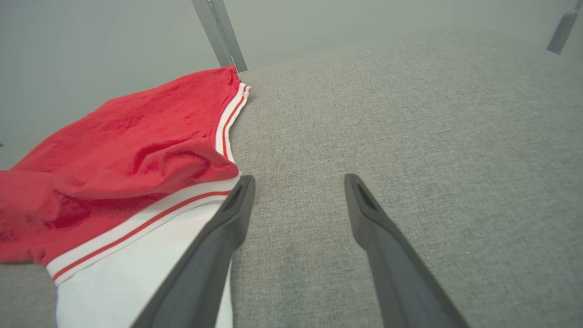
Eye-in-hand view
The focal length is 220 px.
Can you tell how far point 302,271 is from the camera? 0.130 m.
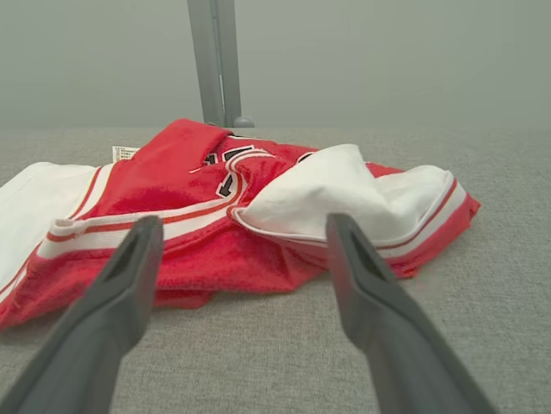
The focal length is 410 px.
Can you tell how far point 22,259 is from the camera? 0.244 m.
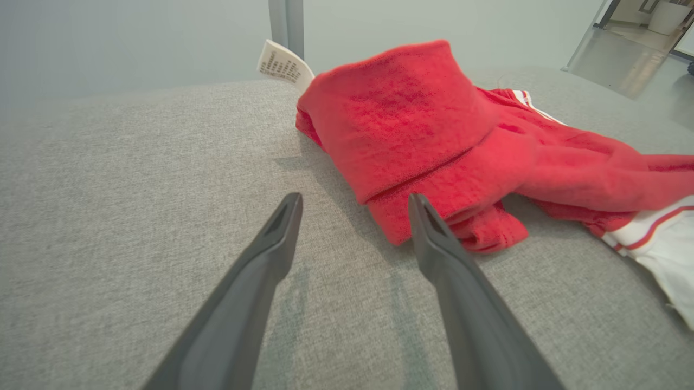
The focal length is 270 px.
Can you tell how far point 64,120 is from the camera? 0.216 m.
